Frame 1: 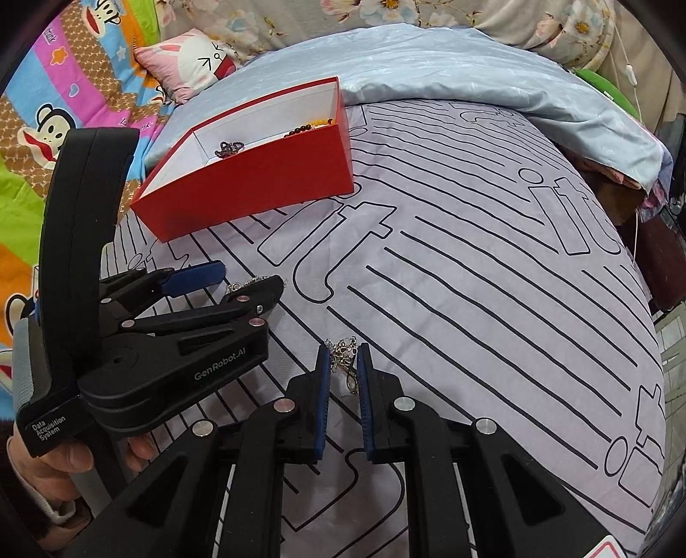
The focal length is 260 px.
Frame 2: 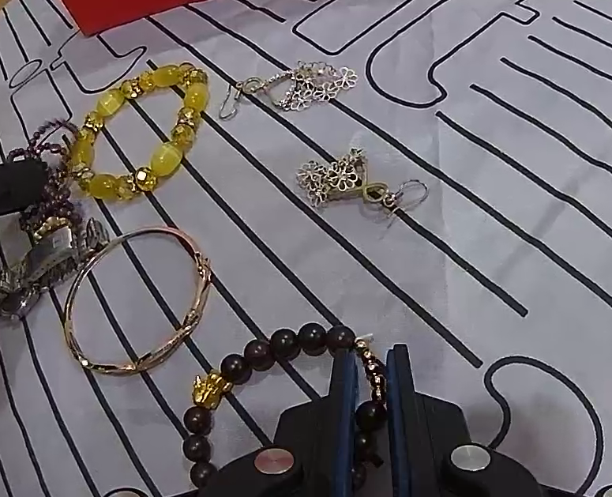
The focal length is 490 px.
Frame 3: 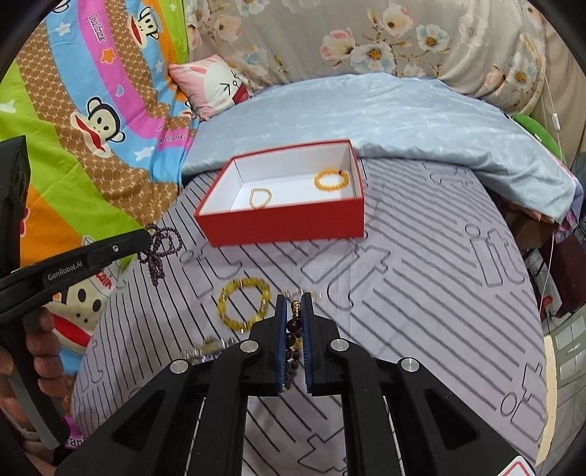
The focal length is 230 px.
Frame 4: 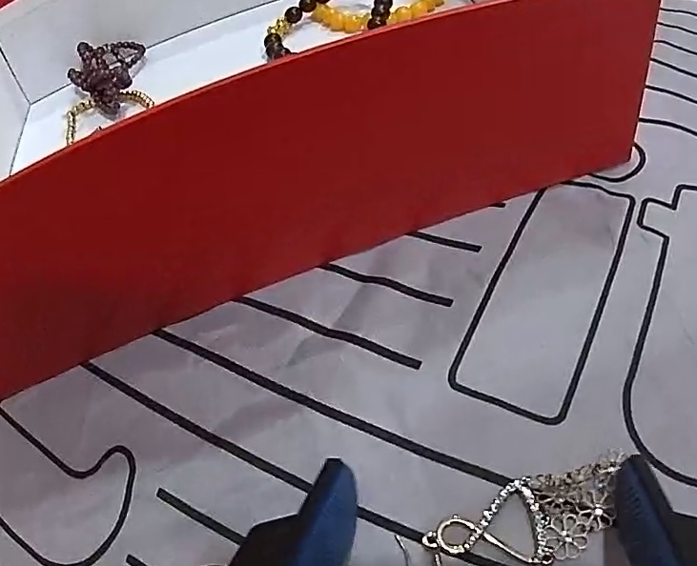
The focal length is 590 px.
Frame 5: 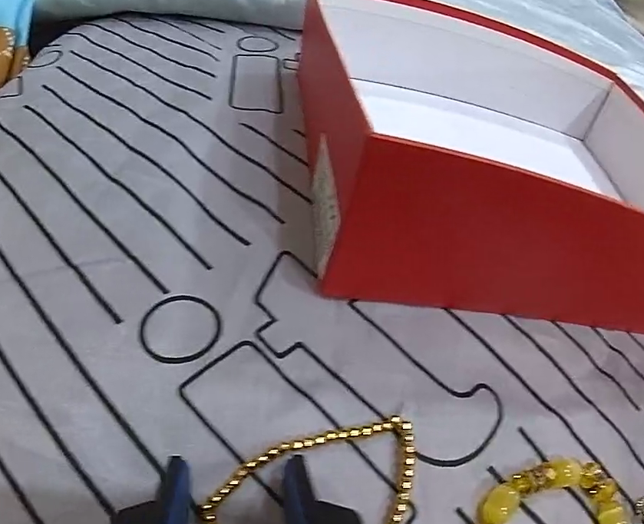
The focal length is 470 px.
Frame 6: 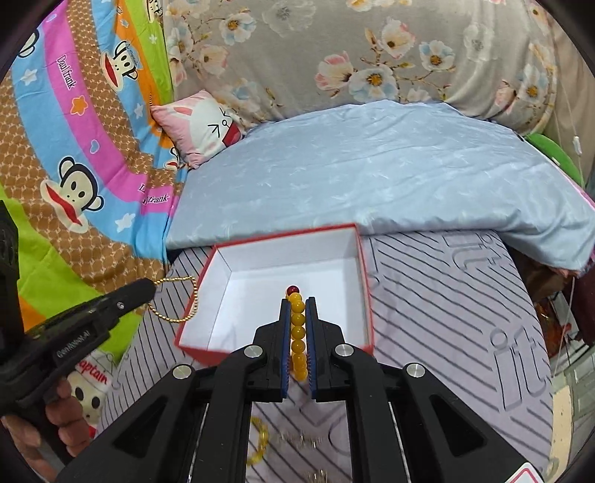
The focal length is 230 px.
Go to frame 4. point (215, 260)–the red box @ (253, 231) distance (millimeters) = 13
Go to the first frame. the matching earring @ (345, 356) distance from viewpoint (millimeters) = 128
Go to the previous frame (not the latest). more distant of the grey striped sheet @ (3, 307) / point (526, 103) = point (526, 103)
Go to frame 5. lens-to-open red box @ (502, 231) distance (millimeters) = 142
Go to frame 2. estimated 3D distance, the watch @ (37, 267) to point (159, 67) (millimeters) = 112
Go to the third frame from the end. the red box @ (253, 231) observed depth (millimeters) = 145
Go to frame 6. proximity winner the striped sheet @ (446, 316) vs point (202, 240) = striped sheet @ (446, 316)
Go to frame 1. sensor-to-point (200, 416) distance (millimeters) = 146
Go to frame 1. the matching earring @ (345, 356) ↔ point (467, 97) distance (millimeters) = 399
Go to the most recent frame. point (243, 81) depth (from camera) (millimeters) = 840
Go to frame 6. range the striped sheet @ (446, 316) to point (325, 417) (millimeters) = 189
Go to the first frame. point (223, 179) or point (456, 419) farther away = point (223, 179)
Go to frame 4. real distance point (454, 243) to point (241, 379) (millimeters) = 67
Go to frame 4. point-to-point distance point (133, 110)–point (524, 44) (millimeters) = 176
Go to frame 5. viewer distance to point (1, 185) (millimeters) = 170
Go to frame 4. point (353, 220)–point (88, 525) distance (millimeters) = 106
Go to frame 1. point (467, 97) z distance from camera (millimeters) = 288
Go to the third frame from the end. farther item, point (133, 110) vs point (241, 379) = point (133, 110)
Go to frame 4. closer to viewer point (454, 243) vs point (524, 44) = point (524, 44)
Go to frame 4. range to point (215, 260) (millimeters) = 149
